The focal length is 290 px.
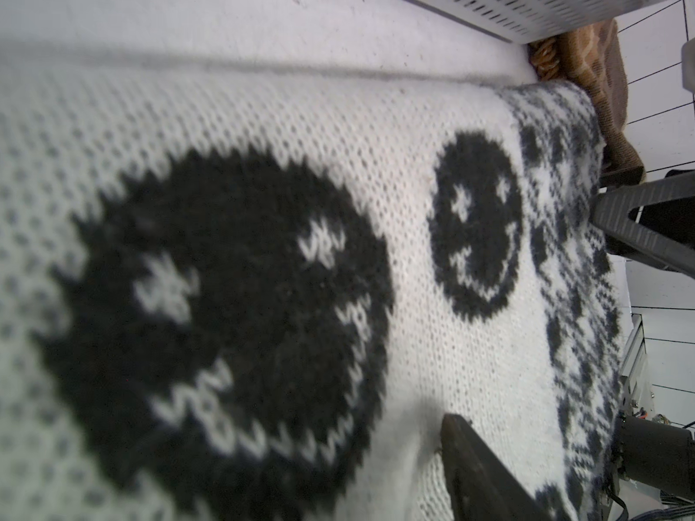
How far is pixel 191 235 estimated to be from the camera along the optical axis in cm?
5.6

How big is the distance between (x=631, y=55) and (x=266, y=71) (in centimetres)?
67.5

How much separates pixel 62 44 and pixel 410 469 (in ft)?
0.45

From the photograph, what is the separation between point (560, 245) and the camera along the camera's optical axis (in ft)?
0.56

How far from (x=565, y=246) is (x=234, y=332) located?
0.19 metres

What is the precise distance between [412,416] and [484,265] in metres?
0.06

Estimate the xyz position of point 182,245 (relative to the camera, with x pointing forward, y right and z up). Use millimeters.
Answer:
(56, -32, 3)

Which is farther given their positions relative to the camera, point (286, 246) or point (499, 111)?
point (499, 111)

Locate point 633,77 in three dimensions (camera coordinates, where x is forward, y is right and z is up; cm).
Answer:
(49.3, 46.6, 28.0)

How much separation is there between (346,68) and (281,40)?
0.096ft

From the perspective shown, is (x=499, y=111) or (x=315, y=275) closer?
(x=315, y=275)

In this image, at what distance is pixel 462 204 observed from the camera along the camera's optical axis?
0.353 feet

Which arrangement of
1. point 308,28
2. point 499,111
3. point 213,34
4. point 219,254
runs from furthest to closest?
point 499,111 > point 308,28 > point 213,34 > point 219,254

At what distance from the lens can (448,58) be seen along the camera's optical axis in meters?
0.17

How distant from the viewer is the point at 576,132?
191 mm

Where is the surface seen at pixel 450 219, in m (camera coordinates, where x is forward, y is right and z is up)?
(0.103, 0.036, 0.014)

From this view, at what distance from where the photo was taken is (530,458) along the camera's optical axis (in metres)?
0.13

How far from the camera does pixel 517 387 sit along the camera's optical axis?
0.13m

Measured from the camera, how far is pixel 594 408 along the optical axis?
0.641 feet

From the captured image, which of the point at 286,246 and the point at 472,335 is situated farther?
the point at 472,335

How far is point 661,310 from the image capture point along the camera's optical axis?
1.814 ft

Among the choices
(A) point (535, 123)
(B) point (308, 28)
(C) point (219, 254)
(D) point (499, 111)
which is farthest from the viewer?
(A) point (535, 123)

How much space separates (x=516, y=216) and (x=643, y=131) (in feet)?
1.93
